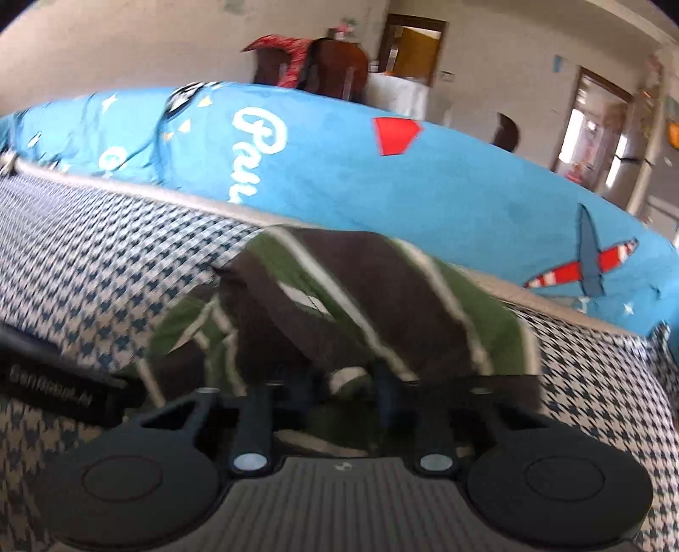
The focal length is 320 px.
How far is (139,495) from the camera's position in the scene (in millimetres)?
41

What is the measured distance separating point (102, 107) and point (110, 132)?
7.8 centimetres

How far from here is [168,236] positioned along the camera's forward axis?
322 millimetres

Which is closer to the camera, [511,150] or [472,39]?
[511,150]

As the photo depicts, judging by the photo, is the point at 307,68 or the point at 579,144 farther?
the point at 579,144

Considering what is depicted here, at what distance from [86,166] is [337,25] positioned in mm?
2525

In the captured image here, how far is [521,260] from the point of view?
359mm

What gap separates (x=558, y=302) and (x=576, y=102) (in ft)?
13.16

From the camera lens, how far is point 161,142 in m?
0.39

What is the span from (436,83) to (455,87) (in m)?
0.25

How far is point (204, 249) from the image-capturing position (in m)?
0.32

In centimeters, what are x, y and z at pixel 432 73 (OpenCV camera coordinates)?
(115.8, -284.0, 319.3)

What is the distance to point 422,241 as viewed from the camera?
37.7 centimetres

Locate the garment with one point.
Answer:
[360,297]

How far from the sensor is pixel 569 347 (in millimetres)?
294

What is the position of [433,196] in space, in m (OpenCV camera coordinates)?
(0.111, -0.120, 0.360)

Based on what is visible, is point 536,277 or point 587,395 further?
point 536,277

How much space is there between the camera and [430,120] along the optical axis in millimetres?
1774
